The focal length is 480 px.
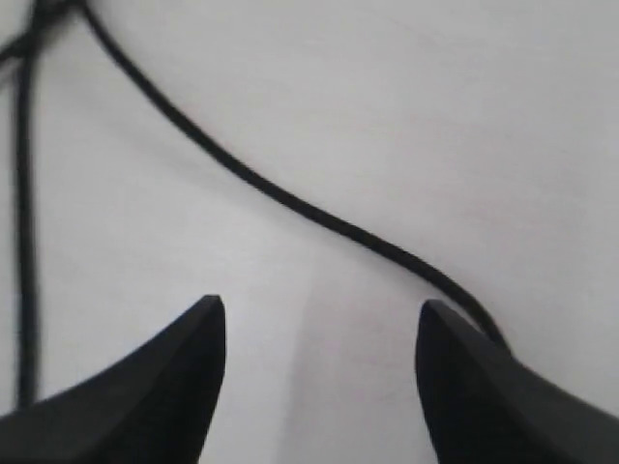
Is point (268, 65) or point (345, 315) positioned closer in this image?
point (345, 315)

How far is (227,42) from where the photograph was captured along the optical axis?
0.23 meters

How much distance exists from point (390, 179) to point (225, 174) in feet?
0.24

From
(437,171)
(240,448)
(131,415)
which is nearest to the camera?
(131,415)

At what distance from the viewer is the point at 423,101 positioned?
216mm

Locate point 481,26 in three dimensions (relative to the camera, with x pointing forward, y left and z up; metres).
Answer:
(0.223, -0.080, 0.087)

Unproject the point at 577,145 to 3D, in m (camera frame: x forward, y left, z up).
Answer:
(0.210, -0.118, 0.030)

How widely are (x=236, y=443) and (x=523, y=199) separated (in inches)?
6.10

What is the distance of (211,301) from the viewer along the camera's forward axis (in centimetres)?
11.1

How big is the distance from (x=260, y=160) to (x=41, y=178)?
0.321 ft

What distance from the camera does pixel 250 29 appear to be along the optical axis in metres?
0.23

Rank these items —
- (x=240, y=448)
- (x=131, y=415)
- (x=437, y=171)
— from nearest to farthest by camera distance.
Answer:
(x=131, y=415)
(x=240, y=448)
(x=437, y=171)

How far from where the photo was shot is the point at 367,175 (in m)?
0.21

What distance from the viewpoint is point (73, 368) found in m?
0.20

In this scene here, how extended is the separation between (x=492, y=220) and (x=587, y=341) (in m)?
0.06

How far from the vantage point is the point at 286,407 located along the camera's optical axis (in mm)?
190

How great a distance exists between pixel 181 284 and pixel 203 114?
3.04 inches

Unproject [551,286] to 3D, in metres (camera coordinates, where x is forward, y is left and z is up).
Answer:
(0.197, -0.100, -0.030)

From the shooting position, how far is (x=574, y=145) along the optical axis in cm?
21.0

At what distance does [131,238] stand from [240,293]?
5.4 centimetres

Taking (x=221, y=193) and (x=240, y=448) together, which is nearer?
(x=240, y=448)

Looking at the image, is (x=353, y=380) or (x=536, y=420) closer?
(x=536, y=420)

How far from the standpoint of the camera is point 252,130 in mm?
216
